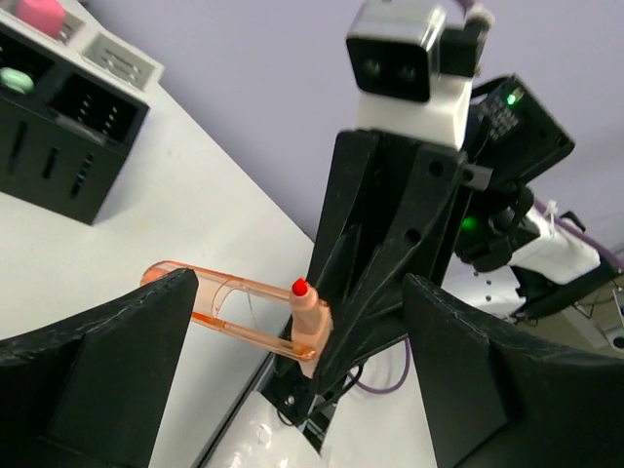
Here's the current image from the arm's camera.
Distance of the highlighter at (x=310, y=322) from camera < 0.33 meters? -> Yes
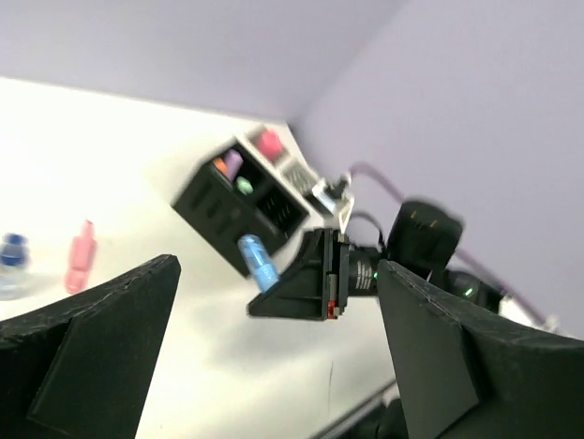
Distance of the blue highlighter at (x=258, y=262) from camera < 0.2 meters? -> No
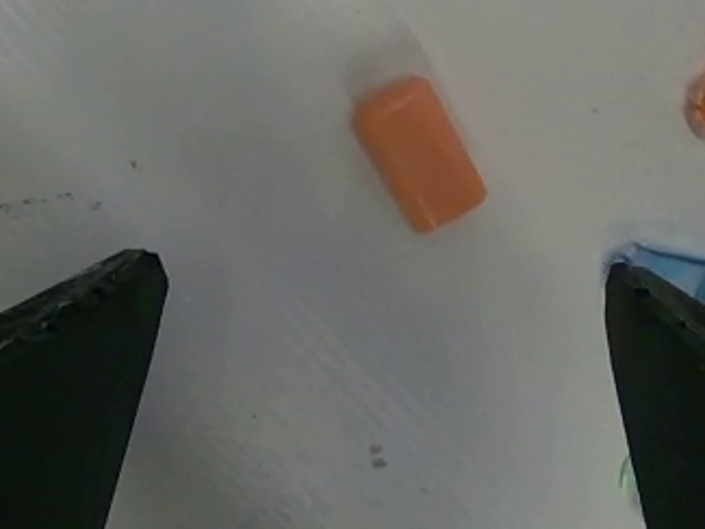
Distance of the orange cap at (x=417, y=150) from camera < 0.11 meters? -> No
